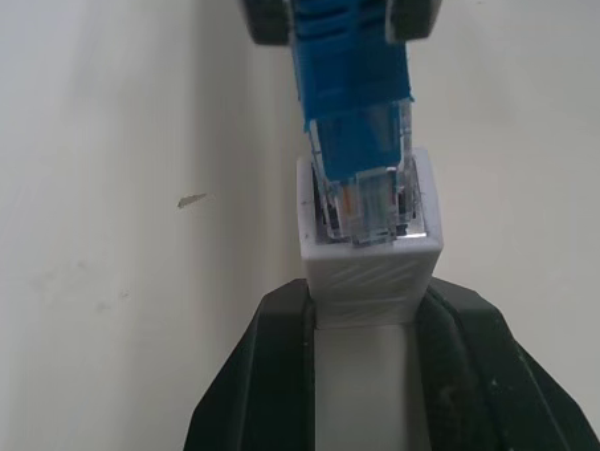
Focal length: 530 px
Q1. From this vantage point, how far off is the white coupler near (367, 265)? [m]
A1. 0.076 m.

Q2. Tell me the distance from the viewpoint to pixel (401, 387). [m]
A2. 0.092 m.

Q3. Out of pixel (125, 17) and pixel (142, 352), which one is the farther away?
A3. Pixel (125, 17).

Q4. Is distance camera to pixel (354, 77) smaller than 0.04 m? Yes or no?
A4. No.

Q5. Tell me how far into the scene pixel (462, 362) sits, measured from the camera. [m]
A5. 0.067 m.

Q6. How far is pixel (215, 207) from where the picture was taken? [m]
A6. 0.122 m.

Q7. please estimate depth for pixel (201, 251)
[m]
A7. 0.116 m.

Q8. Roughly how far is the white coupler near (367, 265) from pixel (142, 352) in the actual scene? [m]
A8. 0.054 m.

